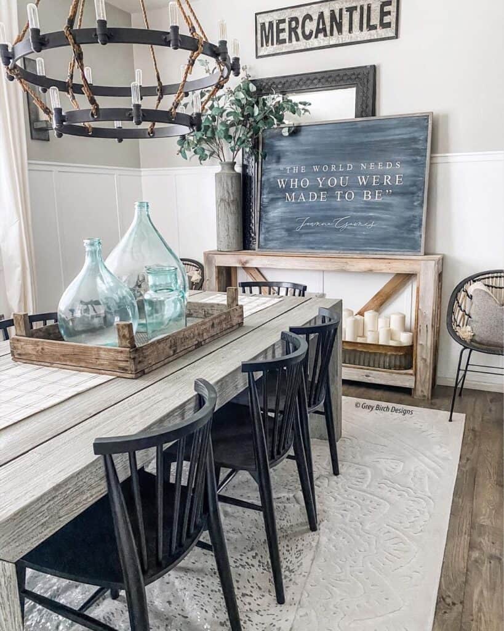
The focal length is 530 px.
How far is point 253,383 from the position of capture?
1.59 m

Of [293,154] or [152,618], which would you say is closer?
[152,618]

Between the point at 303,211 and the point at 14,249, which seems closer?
the point at 14,249

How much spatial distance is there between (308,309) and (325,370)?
1.57 ft

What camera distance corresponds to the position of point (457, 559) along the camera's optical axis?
187cm

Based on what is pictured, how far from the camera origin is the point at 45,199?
3.46m

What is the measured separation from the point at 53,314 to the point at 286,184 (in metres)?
2.00

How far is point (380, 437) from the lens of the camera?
2830 mm

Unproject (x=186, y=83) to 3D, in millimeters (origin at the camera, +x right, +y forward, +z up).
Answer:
(-214, 1729, 760)

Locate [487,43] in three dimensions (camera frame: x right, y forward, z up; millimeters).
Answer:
(1408, 3148, 1623)

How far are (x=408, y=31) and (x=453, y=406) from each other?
235cm

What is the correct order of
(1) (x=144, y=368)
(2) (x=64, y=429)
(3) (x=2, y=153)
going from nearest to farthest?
(2) (x=64, y=429) < (1) (x=144, y=368) < (3) (x=2, y=153)

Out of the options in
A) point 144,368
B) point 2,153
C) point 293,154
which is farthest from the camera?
point 293,154

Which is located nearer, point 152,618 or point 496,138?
point 152,618

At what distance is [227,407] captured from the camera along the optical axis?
208 cm

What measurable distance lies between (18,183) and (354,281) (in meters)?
2.27

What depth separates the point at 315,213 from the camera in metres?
3.66

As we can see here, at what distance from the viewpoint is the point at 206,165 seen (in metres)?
4.12

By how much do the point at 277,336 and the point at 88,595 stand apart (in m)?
1.09

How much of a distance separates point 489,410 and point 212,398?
2471 mm

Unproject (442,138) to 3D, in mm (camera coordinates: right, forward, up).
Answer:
(1206, 3344, 1118)

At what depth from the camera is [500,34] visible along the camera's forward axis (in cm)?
311

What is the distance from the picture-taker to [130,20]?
4199mm
